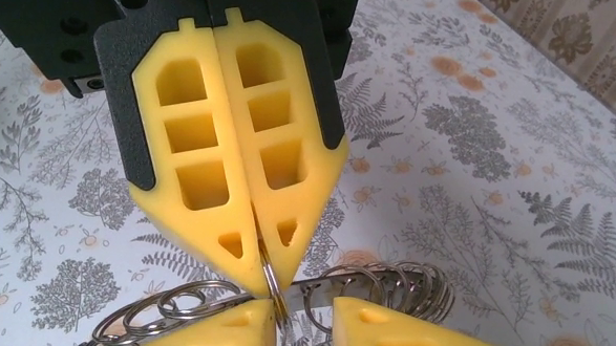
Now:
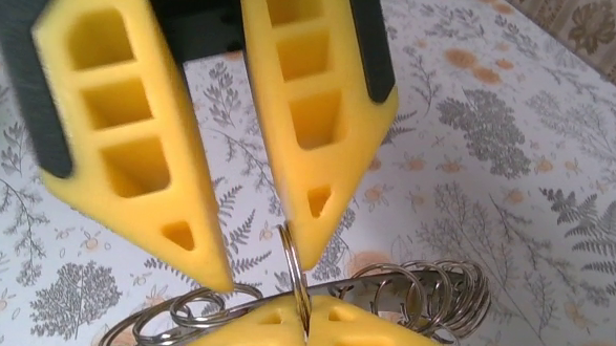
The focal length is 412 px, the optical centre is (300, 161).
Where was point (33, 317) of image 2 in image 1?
[33, 310]
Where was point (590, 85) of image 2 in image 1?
[567, 93]
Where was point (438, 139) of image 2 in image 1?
[423, 144]
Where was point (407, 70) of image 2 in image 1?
[395, 76]
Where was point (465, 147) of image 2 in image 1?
[449, 151]
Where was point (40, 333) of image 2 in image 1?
[41, 326]
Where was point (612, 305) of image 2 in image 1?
[582, 300]
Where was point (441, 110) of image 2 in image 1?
[427, 116]
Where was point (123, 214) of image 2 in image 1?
moved
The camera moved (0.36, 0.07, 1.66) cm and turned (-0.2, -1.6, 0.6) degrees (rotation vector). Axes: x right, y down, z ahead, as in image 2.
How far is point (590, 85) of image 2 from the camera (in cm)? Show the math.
Match in image 1: (567, 93)
Lens distortion: small
Corrected for the turn = (567, 93) rotated by (0.2, 1.6, -0.6) degrees = (583, 87)
Shift in x = 583 - 590 = -7 px, too small to triangulate
Depth by eye ≈ 49.5 cm
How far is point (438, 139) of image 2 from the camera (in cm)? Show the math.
Match in image 1: (423, 144)
Lens distortion: small
Corrected for the turn = (423, 144) rotated by (0.2, 1.6, -0.6) degrees = (435, 141)
Shift in x = 435 - 438 = -3 px, too small to triangulate
Depth by eye ≈ 42.5 cm
